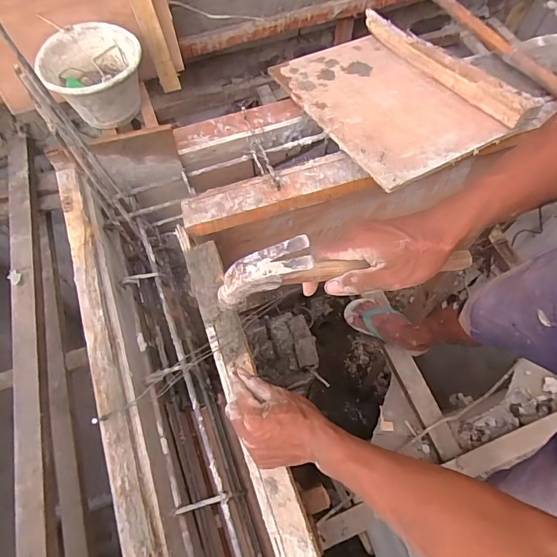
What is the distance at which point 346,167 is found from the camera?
2.255ft

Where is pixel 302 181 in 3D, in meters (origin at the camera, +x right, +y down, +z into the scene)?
(0.041, -0.167, 0.676)

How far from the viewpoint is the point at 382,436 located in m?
1.146

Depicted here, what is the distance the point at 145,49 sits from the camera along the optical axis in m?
1.108

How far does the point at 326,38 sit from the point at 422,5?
0.440 m

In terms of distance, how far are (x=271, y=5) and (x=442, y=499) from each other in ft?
4.928

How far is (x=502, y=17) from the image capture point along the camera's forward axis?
1.908 meters

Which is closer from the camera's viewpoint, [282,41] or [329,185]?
[329,185]

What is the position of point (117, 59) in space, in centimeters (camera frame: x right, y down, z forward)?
(-45.0, -61.2, 110.0)

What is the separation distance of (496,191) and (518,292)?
0.411 m

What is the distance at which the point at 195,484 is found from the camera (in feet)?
2.080

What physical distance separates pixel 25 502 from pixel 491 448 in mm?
1165

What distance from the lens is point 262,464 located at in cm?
46.9

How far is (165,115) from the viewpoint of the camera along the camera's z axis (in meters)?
1.612

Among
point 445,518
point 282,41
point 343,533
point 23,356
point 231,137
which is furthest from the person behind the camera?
point 282,41

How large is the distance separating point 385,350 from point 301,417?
81.0 cm

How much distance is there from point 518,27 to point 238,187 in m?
1.991

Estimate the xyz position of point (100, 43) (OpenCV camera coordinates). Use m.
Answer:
(-0.483, -0.636, 1.066)

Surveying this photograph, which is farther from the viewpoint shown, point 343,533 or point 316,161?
point 343,533

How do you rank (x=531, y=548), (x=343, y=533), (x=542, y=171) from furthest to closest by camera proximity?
1. (x=343, y=533)
2. (x=542, y=171)
3. (x=531, y=548)

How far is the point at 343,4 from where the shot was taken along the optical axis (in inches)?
55.01

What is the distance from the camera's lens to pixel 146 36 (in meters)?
1.082

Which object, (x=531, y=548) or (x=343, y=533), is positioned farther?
(x=343, y=533)
